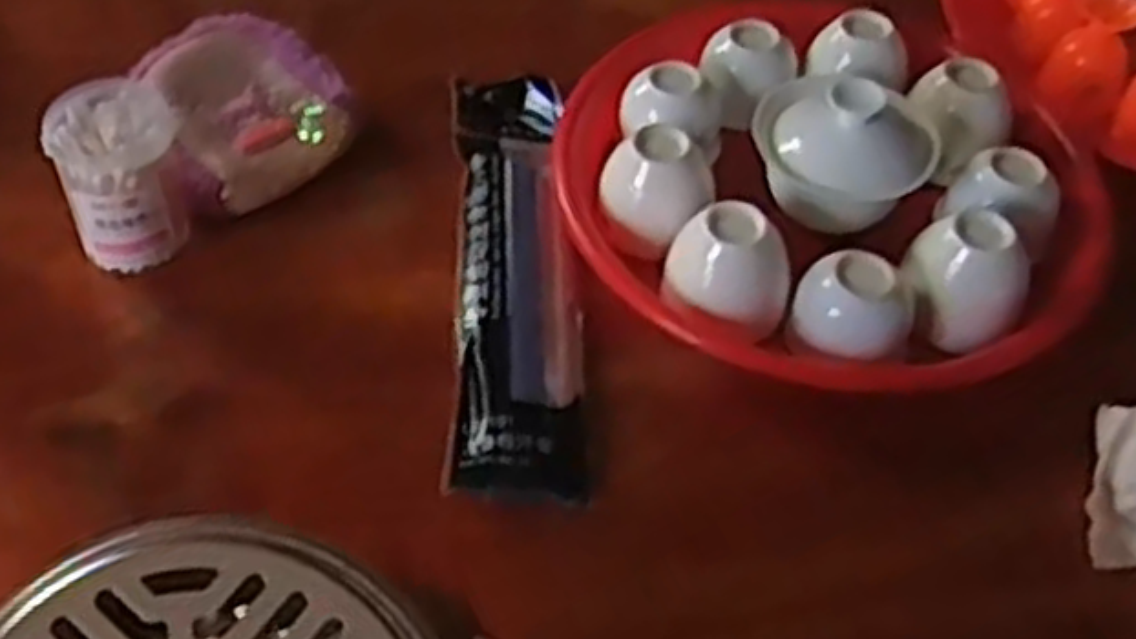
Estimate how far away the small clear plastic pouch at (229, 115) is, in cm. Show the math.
Opposite edges: (207, 17), (287, 196)
Actual size ≈ 9.8 cm
Size in the image = √((287 - 207)² + (196 - 17)²) = 196 px
Focal length ≈ 1300 px
Distance from the camera = focal length · actual size / size in the image = 1300 · 9.8 / 196 = 65.0 cm
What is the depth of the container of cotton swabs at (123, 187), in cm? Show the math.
Opposite edges: (114, 77), (114, 273)
Actual size ≈ 9.1 cm
Size in the image = 273 - 77 = 196 px
Distance from the camera = focal length · actual size / size in the image = 1300 · 9.1 / 196 = 60.4 cm
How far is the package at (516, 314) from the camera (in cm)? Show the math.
Opposite edges: (519, 76), (516, 496)
Actual size ≈ 19.2 cm
Size in the image = √((519 - 516)² + (496 - 76)²) = 420 px
Distance from the camera = focal length · actual size / size in the image = 1300 · 19.2 / 420 = 59.4 cm
